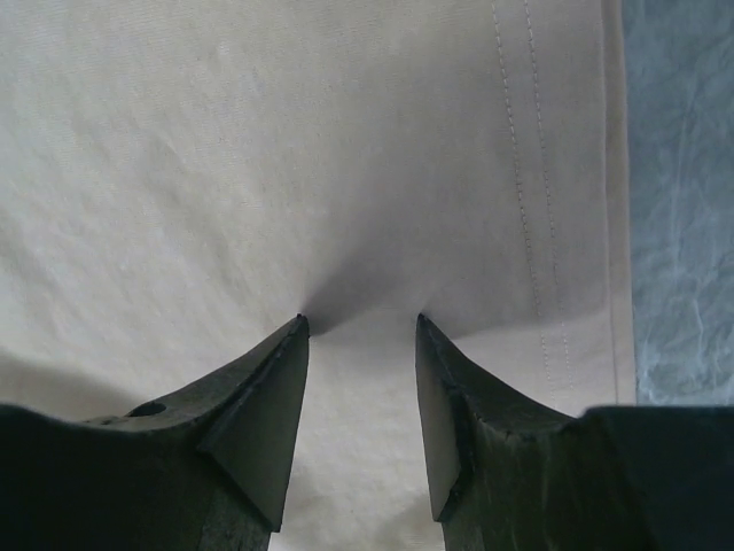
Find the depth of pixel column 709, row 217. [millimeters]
Around 125 millimeters.
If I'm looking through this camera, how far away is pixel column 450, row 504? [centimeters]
It's about 8 centimeters away.
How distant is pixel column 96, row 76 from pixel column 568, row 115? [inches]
Straight line: 5 inches.
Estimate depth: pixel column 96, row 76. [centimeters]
Roughly 12 centimeters from the viewpoint.
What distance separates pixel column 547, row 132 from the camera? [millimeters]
Approximately 116 millimeters.
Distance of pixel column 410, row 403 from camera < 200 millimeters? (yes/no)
yes
